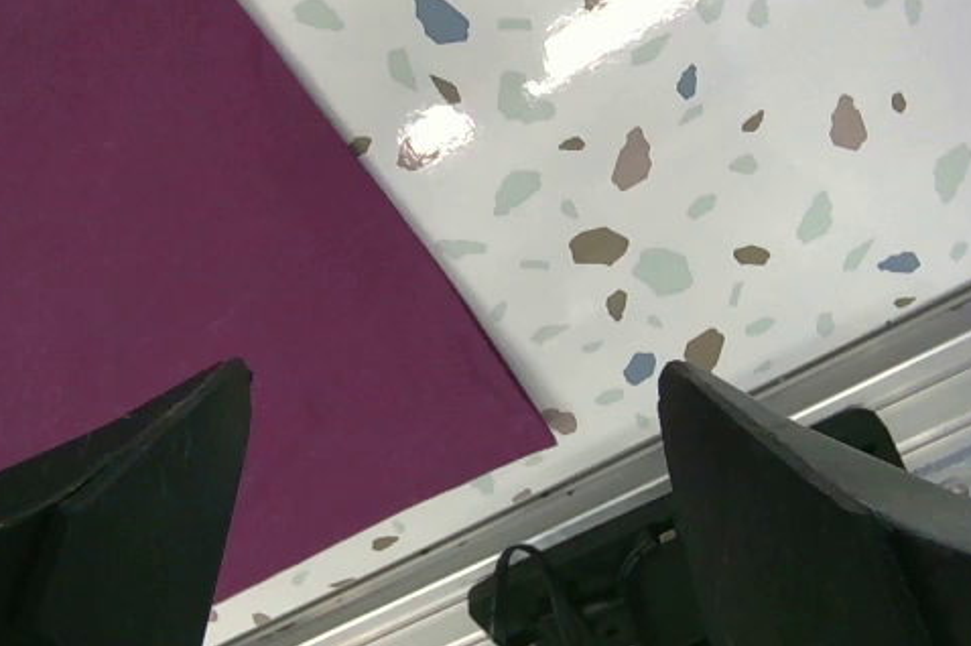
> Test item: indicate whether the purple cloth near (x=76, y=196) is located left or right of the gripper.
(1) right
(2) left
(2) left
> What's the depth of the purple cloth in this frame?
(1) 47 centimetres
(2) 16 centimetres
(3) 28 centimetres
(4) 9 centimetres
(3) 28 centimetres
